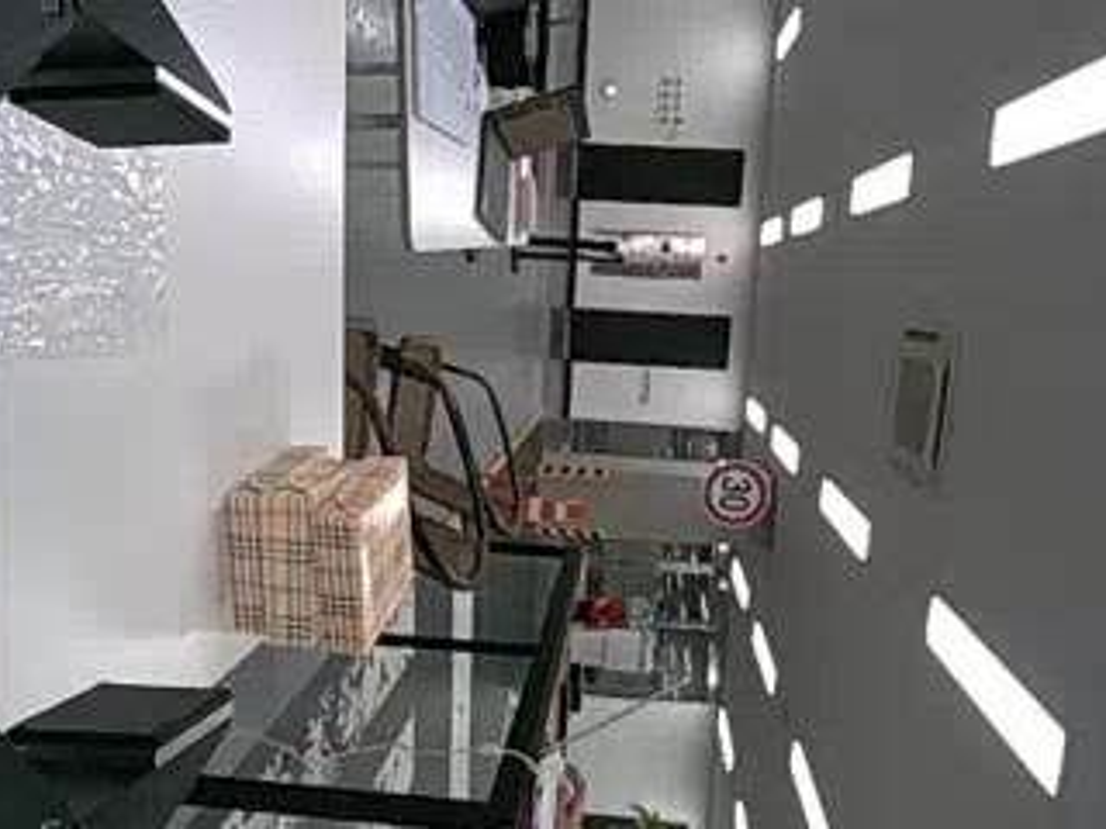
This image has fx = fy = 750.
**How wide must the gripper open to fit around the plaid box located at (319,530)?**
My estimate is 12.4 cm.

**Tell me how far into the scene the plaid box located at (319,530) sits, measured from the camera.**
That's 46.8 cm.

